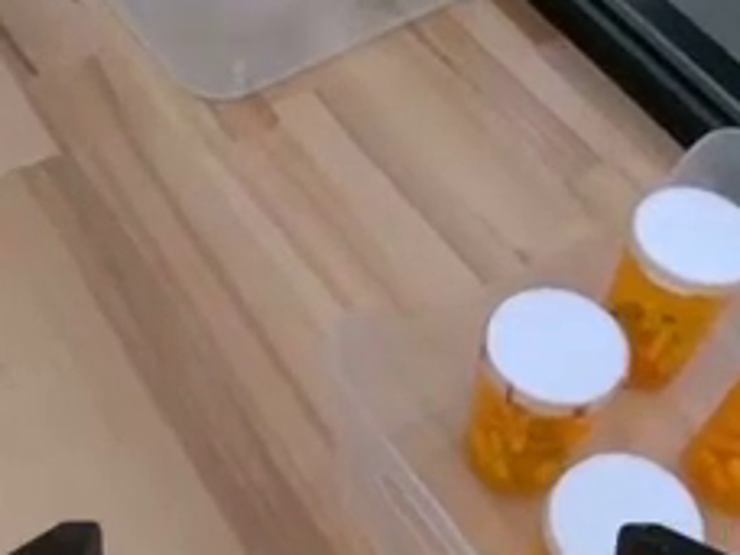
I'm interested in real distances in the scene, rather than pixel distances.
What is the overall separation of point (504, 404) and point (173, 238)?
0.563ft

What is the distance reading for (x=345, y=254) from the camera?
45.1cm

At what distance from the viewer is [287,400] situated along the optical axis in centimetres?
40.3

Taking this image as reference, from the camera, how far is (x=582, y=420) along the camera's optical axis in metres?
0.337

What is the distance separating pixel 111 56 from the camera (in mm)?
510

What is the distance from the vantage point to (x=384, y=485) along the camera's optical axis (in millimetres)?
327

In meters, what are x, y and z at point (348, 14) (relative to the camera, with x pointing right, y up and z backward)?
(-0.011, 0.122, -0.511)

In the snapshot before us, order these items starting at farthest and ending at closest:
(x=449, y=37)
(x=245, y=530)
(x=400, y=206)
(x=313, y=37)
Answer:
(x=449, y=37) > (x=313, y=37) > (x=400, y=206) > (x=245, y=530)

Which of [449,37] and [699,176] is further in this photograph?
[449,37]

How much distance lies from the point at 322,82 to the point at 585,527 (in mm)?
277

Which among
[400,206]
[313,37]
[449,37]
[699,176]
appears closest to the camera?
[699,176]

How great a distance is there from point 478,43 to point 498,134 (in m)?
0.062

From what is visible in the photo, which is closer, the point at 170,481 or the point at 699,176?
the point at 170,481

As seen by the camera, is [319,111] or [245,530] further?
[319,111]

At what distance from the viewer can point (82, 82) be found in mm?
497

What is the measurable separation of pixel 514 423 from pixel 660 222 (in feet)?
0.305

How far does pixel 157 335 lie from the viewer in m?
0.413

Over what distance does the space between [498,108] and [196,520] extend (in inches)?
9.96

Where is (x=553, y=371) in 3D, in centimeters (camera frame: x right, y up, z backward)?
(5.6, -3.0, -33.4)

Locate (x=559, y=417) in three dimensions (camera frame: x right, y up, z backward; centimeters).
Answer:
(5.8, -4.4, -33.3)

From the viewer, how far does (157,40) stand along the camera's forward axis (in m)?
0.505

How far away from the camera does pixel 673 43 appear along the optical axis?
52.7cm

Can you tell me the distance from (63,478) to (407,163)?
21.2 cm
